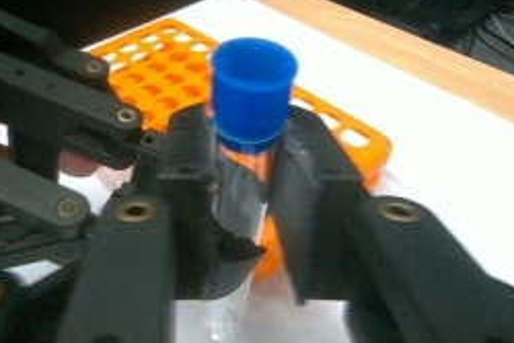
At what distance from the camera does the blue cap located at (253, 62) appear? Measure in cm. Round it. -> Maybe 7 cm.
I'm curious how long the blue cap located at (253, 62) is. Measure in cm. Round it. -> About 2 cm.
